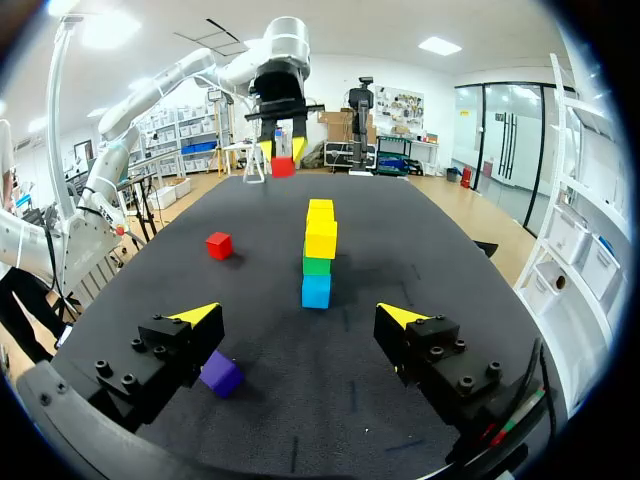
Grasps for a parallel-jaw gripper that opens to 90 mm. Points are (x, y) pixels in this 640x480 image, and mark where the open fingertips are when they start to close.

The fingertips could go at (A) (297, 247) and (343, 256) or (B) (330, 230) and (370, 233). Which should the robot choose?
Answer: A

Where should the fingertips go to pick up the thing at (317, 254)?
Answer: [[298, 237], [341, 238]]

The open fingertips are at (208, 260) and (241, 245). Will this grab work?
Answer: Yes

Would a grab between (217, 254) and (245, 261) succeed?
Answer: No

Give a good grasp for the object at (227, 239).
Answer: [[202, 250], [241, 247]]

